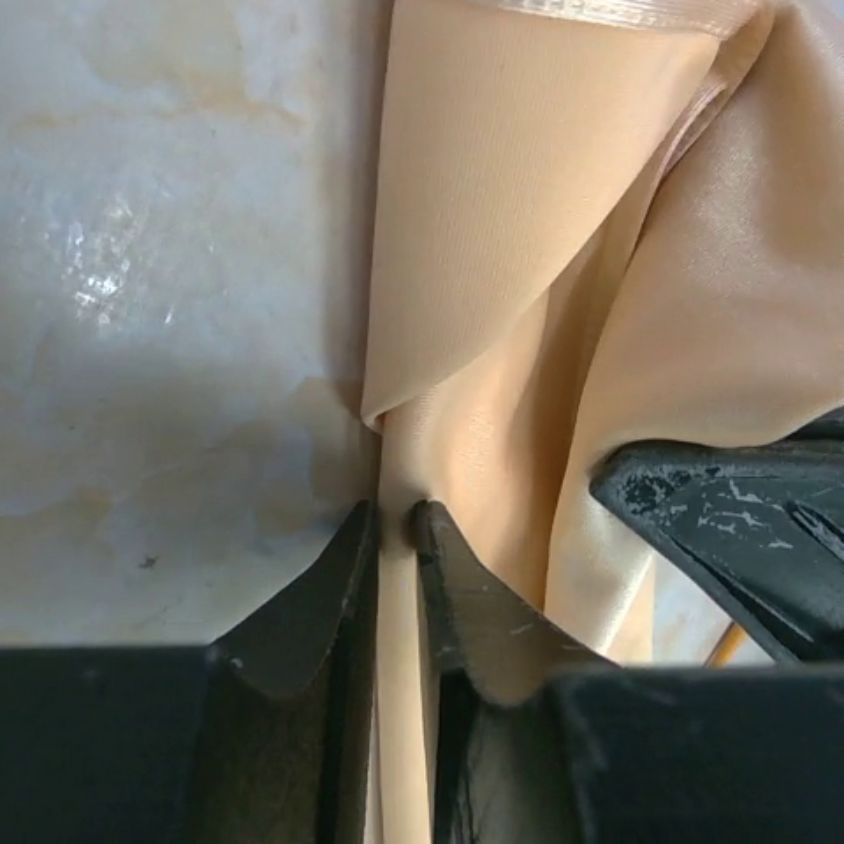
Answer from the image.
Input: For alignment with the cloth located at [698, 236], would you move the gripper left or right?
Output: Right
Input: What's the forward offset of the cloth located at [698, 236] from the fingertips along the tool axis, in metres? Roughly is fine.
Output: 0.04 metres
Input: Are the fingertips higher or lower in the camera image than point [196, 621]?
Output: Higher
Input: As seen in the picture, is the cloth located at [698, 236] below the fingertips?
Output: No
